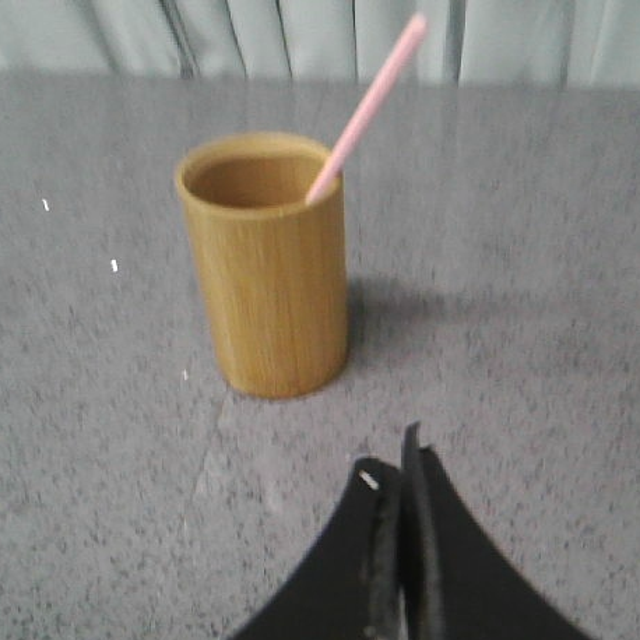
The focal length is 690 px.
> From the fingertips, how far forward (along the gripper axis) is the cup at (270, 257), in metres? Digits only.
0.220
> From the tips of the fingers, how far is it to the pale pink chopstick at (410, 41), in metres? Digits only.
0.228
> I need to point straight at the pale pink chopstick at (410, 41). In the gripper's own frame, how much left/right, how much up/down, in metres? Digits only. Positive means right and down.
0.006, -0.078
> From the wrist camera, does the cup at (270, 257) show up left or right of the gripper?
left
